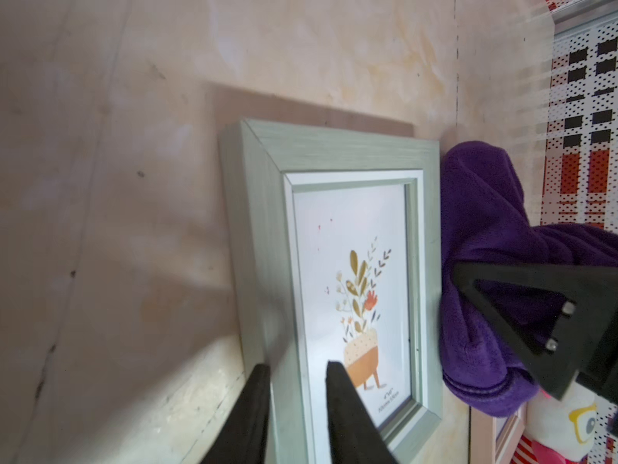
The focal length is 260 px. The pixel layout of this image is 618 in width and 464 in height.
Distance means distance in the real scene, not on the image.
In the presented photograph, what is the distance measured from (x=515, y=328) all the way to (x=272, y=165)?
0.619ft

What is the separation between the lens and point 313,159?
106 millimetres

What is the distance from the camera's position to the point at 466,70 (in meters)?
0.244

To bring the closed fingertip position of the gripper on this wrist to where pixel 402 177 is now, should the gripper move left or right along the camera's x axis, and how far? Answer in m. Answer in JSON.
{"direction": "right", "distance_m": 0.057}

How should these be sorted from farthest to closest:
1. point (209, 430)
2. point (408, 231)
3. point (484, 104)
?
point (484, 104), point (408, 231), point (209, 430)

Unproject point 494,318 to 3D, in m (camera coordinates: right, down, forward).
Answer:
(0.125, 0.055, 0.183)

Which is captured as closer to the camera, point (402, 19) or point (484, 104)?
point (402, 19)

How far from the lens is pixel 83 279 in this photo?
75 mm

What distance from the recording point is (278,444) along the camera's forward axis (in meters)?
0.104

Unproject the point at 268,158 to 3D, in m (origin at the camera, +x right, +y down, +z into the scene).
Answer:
(-0.015, -0.025, 0.094)

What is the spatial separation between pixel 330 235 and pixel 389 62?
0.383 ft

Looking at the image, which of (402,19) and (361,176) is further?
(402,19)

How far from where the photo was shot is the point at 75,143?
7.2 cm

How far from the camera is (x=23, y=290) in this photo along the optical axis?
67mm

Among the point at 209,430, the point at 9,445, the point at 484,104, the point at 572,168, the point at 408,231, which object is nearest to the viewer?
the point at 9,445

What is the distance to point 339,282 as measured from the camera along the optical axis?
13.4cm

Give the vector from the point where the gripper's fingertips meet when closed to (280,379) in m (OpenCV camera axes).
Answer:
(-0.006, 0.004, 0.005)

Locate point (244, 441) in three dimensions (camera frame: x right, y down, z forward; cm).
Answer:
(-1.5, 4.6, 6.0)

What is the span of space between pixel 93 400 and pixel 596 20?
79.4 centimetres

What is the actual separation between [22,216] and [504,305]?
0.826 feet

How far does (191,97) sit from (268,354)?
0.307 ft

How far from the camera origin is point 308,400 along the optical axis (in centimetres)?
11.0

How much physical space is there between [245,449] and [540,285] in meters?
0.188

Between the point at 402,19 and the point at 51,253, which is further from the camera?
the point at 402,19

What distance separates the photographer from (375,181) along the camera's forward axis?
0.136m

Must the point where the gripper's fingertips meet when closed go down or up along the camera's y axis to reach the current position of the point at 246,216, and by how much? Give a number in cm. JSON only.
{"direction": "up", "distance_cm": 5.5}

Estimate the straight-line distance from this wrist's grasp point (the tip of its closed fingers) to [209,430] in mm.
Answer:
46
